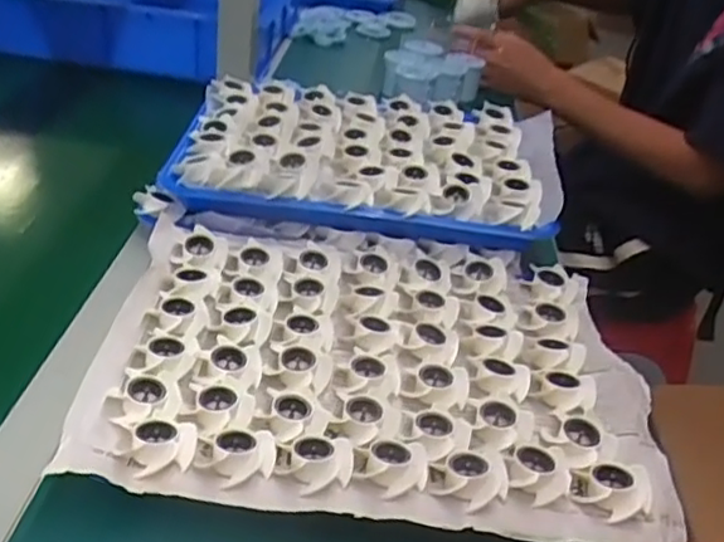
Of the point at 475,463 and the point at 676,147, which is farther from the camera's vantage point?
the point at 676,147

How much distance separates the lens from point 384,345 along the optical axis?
51.9cm

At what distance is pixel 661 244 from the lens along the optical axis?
1145 millimetres

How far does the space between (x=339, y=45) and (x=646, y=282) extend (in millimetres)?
638

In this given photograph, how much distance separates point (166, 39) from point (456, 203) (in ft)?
1.757

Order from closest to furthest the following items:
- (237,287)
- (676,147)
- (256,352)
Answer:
(256,352) < (237,287) < (676,147)

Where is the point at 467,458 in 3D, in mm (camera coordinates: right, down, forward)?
(61, 109, 437)

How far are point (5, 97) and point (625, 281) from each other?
0.943 meters

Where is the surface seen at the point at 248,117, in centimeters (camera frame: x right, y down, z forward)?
(-10.9, -14.7, 71.4)

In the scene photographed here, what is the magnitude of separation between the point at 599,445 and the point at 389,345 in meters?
0.150

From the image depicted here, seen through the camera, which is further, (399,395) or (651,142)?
(651,142)

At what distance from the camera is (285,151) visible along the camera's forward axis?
2.165ft

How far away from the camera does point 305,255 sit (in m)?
0.591

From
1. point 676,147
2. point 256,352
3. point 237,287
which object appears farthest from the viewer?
point 676,147

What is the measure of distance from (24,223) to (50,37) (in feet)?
1.106

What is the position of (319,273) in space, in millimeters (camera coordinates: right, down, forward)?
(-33, 2, 571)

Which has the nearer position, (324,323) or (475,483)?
(475,483)

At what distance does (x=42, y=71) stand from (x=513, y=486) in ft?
2.862

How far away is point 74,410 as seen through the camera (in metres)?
0.425

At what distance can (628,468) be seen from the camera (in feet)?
1.458

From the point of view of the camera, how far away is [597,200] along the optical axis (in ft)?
3.694

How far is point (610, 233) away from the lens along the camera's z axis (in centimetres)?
116.6

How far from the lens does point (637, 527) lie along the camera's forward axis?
42.8 cm
